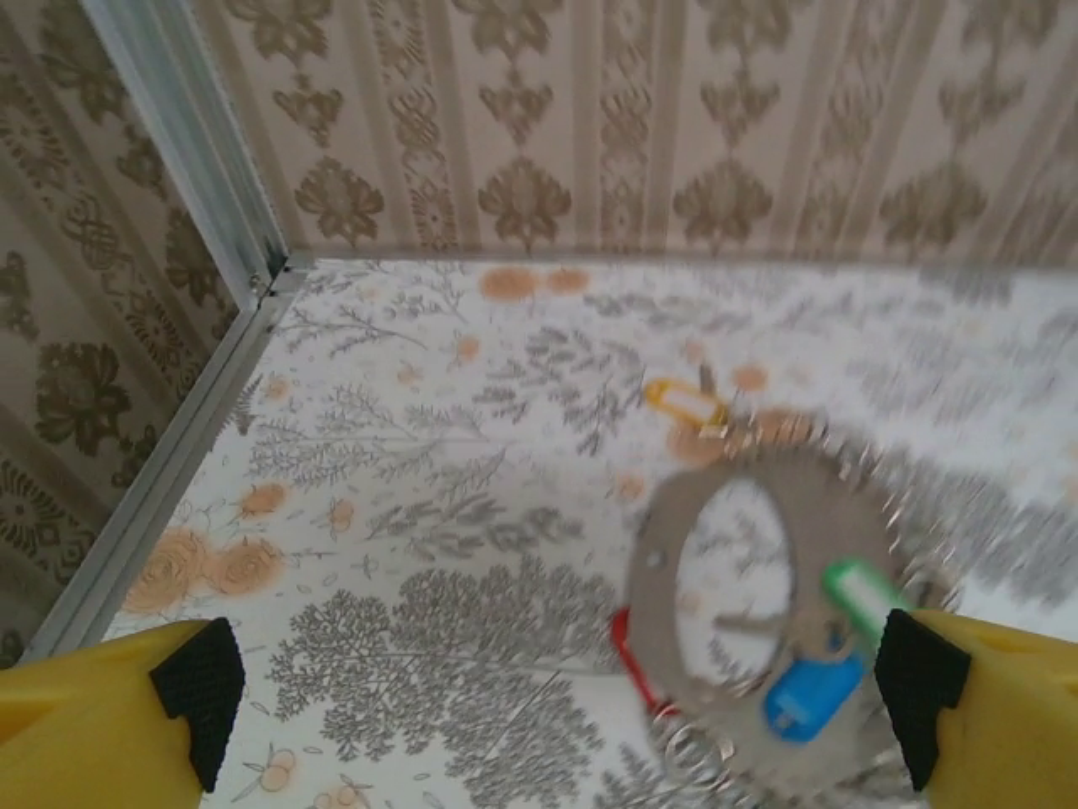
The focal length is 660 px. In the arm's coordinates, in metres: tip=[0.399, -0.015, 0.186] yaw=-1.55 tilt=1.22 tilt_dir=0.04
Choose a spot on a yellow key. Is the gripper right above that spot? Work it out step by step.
Yellow key: pixel (683, 400)
Going straight down, the gripper lands: below the image
Offset right in the image: about 0.063 m
Offset up in the image: about 0.221 m
Image right, in the arm's axes = (cos(yaw), sin(yaw)) = (cos(-1.55), sin(-1.55)) = (0.021, -1.000)
Image up, in the arm's axes = (-sin(yaw), cos(yaw)) = (1.000, 0.021)
Move = offset right * image right + offset up * image up = 0.063 * (0.021, -1.000) + 0.221 * (1.000, 0.021) = (0.222, -0.058) m
New position = tip + move = (0.399, -0.015) + (0.222, -0.058) = (0.621, -0.073) m
Distance to move = sqrt(0.222^2 + (-0.058)^2) = 0.229 m
Lined up (within 0.02 m)? 0.229 >= 0.02, so no
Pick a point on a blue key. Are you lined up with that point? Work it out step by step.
Blue key: pixel (809, 695)
Going straight down, the gripper lands: below the image
Offset right in the image: about 0.087 m
Offset up in the image: about 0.054 m
Image right, in the arm's axes = (cos(yaw), sin(yaw)) = (cos(-1.55), sin(-1.55)) = (0.021, -1.000)
Image up, in the arm's axes = (-sin(yaw), cos(yaw)) = (1.000, 0.021)
Move = offset right * image right + offset up * image up = 0.087 * (0.021, -1.000) + 0.054 * (1.000, 0.021) = (0.056, -0.086) m
New position = tip + move = (0.399, -0.015) + (0.056, -0.086) = (0.455, -0.101) m
Distance to move = sqrt(0.056^2 + (-0.086)^2) = 0.103 m
Lined up (within 0.02 m)? 0.103 >= 0.02, so no
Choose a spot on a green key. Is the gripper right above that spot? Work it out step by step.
Green key: pixel (864, 594)
Going straight down, the gripper lands: below the image
Offset right in the image: about 0.125 m
Offset up in the image: about 0.099 m
Image right, in the arm's axes = (cos(yaw), sin(yaw)) = (cos(-1.55), sin(-1.55)) = (0.021, -1.000)
Image up, in the arm's axes = (-sin(yaw), cos(yaw)) = (1.000, 0.021)
Move = offset right * image right + offset up * image up = 0.125 * (0.021, -1.000) + 0.099 * (1.000, 0.021) = (0.102, -0.123) m
New position = tip + move = (0.399, -0.015) + (0.102, -0.123) = (0.501, -0.138) m
Distance to move = sqrt(0.102^2 + (-0.123)^2) = 0.160 m
Lined up (within 0.02 m)? 0.160 >= 0.02, so no
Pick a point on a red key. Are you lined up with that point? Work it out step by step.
Red key: pixel (622, 636)
Going straight down, the gripper lands: below the image
Offset right in the image: about 0.017 m
Offset up in the image: about 0.085 m
Image right, in the arm's axes = (cos(yaw), sin(yaw)) = (cos(-1.55), sin(-1.55)) = (0.021, -1.000)
Image up, in the arm's axes = (-sin(yaw), cos(yaw)) = (1.000, 0.021)
Move = offset right * image right + offset up * image up = 0.017 * (0.021, -1.000) + 0.085 * (1.000, 0.021) = (0.085, -0.015) m
New position = tip + move = (0.399, -0.015) + (0.085, -0.015) = (0.484, -0.030) m
Distance to move = sqrt(0.085^2 + (-0.015)^2) = 0.086 m
Lined up (within 0.02 m)? 0.086 >= 0.02, so no
